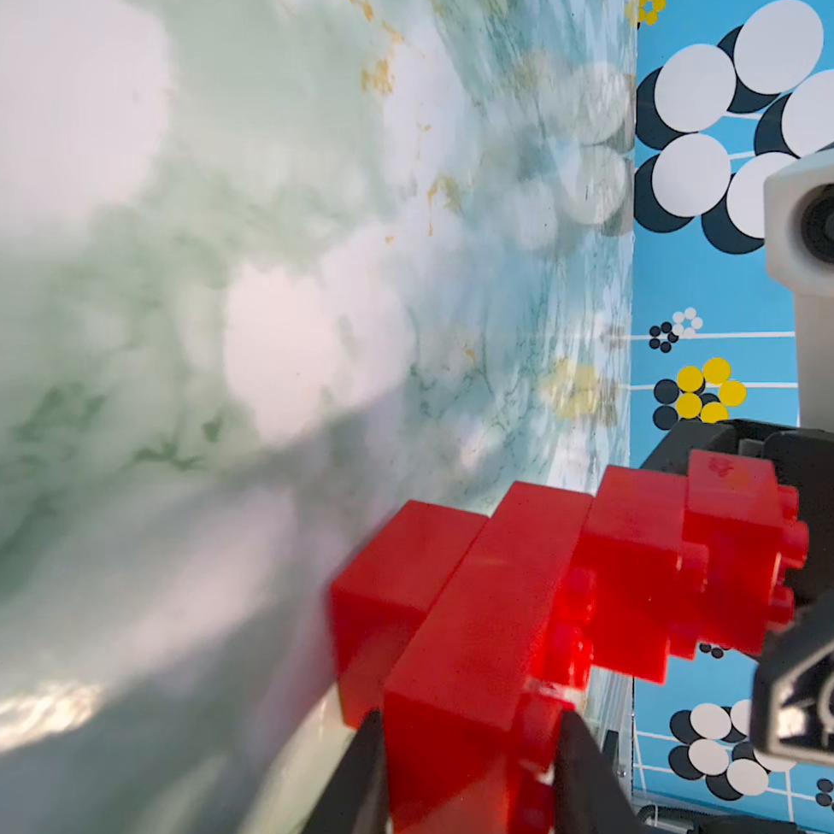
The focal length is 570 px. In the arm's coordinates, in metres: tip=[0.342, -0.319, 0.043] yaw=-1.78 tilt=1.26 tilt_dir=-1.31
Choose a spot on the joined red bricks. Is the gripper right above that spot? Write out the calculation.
Joined red bricks: at (510, 610)
Spot straight below the gripper: (316, 713)
Offset right in the image ≈ 0.006 m
Offset up in the image ≈ 0.020 m
Image right, in the arm's axes = (cos(yaw), sin(yaw)) = (cos(-1.78), sin(-1.78)) = (-0.208, -0.978)
Image up, in the arm's axes = (-sin(yaw), cos(yaw)) = (0.978, -0.208)
Move = offset right · image right + offset up · image up = 0.006 · (-0.208, -0.978) + 0.020 · (0.978, -0.208) = (0.018, -0.010) m
Goal = tip + move = (0.342, -0.319) + (0.018, -0.010) = (0.360, -0.329) m
Distance to move = √(0.018² + (-0.010)²) = 0.021 m
Lined up (within 0.02 m)? 0.021 ≥ 0.02, so no
